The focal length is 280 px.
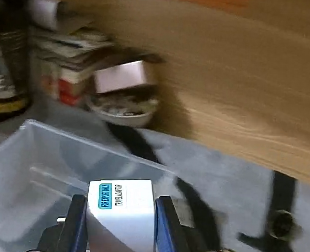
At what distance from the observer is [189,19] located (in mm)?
396

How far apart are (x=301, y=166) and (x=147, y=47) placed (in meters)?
0.318

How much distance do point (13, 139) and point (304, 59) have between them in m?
0.385

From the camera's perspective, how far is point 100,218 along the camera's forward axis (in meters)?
0.106

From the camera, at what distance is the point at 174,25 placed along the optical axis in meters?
0.408

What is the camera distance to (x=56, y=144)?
0.277 metres

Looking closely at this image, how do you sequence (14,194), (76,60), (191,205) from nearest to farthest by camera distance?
(14,194), (191,205), (76,60)

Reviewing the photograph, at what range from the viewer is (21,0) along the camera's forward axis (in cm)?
30.3

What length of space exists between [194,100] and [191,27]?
0.377 feet

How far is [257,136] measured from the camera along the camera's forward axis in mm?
434

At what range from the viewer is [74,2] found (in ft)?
1.459

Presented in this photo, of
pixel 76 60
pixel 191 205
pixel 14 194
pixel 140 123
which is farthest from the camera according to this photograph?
pixel 140 123

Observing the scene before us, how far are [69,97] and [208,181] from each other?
0.229m

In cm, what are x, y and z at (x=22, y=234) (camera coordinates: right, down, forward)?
(-12.9, 10.8, 24.1)

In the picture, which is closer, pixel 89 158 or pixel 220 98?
pixel 89 158

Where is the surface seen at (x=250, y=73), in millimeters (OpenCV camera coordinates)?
(143, -78, 397)

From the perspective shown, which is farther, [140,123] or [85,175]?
[140,123]

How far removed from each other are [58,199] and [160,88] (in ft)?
0.827

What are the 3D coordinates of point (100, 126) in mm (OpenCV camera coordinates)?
(-77, 0, 392)

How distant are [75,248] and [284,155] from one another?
420 millimetres

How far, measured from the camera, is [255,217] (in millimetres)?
315

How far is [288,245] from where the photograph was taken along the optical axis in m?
0.284

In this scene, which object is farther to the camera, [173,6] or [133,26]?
[133,26]
